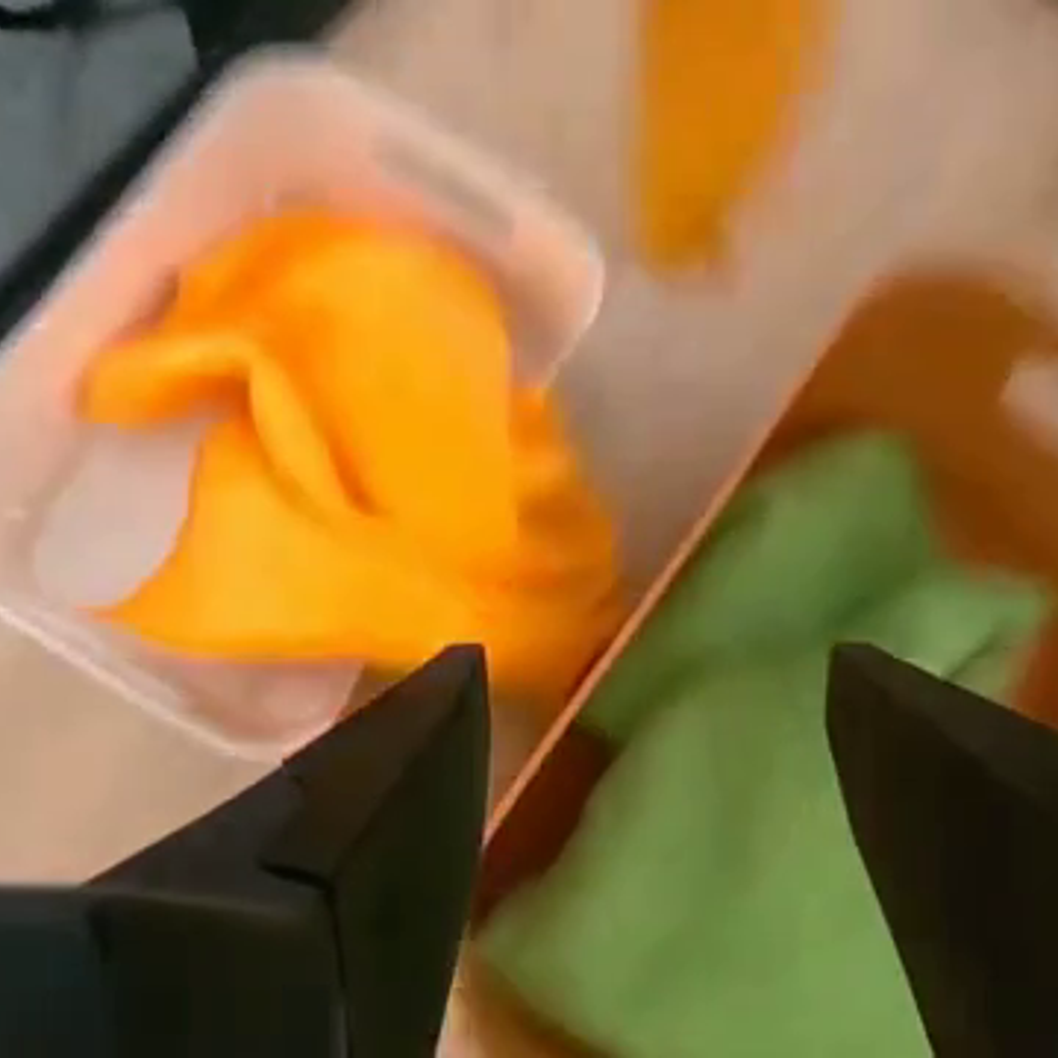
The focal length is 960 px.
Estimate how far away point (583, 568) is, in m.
0.318
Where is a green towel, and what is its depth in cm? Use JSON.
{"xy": [692, 941], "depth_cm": 28.7}
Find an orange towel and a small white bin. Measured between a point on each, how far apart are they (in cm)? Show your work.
Orange towel: pixel (398, 527), depth ~ 28.9 cm
Small white bin: pixel (39, 498), depth ~ 29.3 cm
Offset in the image plane ~ 11.3 cm
Depth offset = 29.3 - 28.9 = 0.4 cm
Total distance = sqrt(offset in the image plane**2 + depth offset**2) = sqrt(11.3**2 + 0.4**2) = 11.3 cm
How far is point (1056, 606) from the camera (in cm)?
37.9
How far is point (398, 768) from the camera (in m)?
0.076
